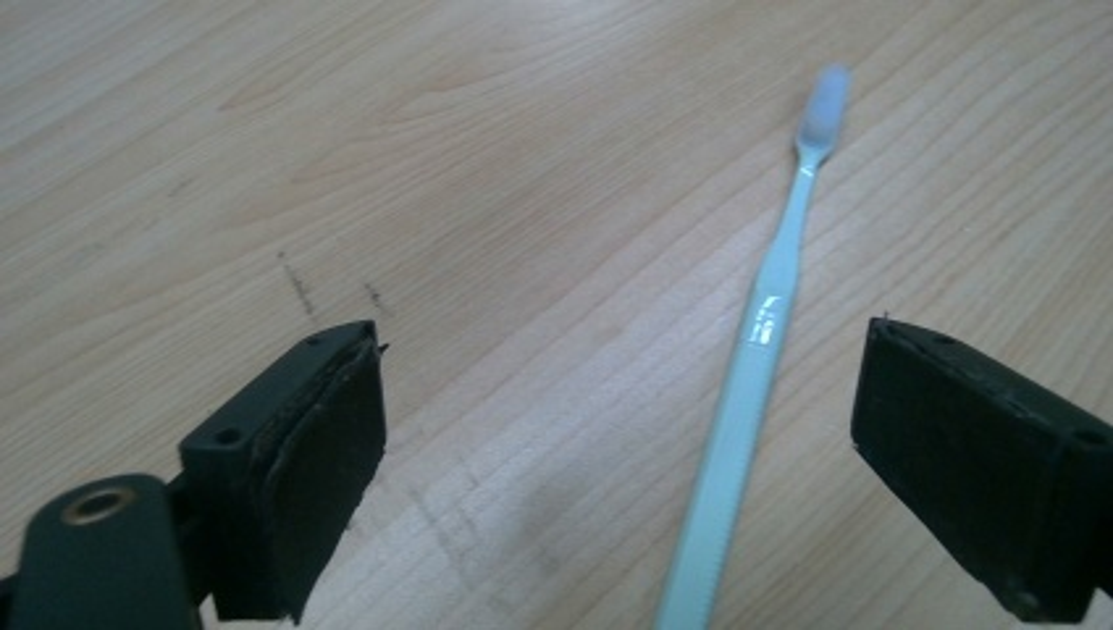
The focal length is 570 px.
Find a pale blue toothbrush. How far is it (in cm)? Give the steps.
Pixel: (762, 355)
Opposite edges: (736, 344), (777, 355)
Size in the image = sqrt((777 - 736)^2 + (355 - 344)^2) = 42 px
Physical size: about 1.2 cm
Depth = focal length * physical size / size in the image = 570 * 1.2 / 42 = 16.3 cm
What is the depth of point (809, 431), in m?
0.159
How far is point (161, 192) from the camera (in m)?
0.221
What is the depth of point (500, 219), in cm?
19.8
